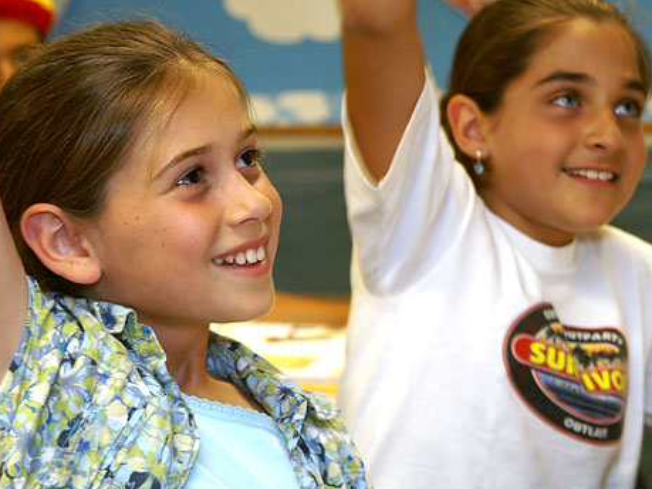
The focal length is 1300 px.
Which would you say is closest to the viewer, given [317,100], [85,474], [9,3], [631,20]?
[85,474]

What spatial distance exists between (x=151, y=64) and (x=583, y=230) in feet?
2.30

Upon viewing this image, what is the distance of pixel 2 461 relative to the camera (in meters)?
0.86

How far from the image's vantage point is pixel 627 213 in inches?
103

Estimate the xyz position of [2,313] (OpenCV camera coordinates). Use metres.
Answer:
(-0.22, 0.05, 0.86)

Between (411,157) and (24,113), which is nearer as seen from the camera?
(24,113)

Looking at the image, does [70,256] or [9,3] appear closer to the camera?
[70,256]

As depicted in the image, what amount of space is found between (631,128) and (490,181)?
0.17 meters

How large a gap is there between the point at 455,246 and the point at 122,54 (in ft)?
1.87

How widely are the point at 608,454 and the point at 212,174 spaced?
27.8 inches

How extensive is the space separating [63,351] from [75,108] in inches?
7.9

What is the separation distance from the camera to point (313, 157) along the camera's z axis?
289 cm

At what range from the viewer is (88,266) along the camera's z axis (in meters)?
0.98

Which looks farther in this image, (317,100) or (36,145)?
(317,100)

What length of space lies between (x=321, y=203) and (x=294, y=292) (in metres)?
0.20

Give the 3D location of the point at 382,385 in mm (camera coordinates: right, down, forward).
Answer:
(63, 157, 1460)

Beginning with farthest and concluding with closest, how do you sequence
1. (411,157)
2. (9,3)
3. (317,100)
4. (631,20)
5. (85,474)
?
(317,100)
(9,3)
(631,20)
(411,157)
(85,474)

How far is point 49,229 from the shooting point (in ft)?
3.25

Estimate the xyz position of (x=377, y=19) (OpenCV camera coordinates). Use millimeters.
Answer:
(52, -229, 1314)

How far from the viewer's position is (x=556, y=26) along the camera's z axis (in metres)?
1.55

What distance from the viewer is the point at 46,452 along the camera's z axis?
2.86 feet

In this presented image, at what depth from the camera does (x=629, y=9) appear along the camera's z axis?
1787 mm

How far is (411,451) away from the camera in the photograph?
4.72 feet
